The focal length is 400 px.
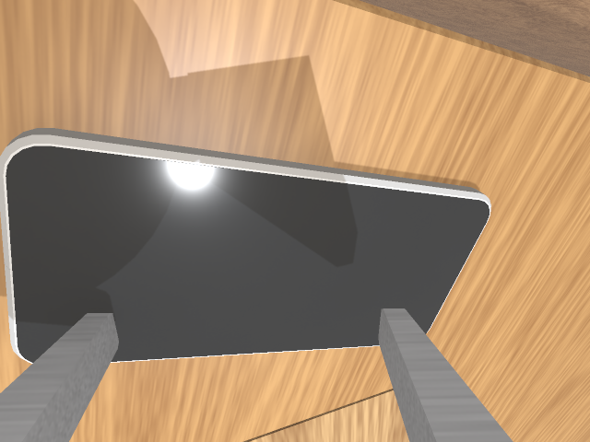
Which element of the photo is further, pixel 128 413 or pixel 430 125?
pixel 128 413

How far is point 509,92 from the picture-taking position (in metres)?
0.13

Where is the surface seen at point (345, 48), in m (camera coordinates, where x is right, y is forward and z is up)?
(0.013, 0.106, 0.046)

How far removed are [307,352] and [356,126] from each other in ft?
0.31

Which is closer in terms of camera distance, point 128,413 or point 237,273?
point 237,273

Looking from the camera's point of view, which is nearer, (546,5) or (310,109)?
(310,109)

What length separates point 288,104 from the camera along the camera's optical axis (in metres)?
0.11

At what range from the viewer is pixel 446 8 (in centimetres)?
38.9

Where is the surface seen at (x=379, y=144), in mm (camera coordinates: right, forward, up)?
(26, 124, 24)

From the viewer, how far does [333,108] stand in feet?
0.37

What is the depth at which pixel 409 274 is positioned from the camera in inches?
5.78

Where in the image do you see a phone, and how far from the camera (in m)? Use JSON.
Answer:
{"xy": [218, 247], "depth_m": 0.115}

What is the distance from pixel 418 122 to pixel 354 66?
2.9 centimetres

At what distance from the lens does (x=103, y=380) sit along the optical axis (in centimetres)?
13.8

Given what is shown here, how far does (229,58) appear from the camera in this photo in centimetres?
9.8

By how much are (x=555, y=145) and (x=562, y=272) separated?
0.254 feet

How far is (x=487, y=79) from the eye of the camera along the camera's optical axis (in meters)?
0.12

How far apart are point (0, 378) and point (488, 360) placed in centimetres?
21.8
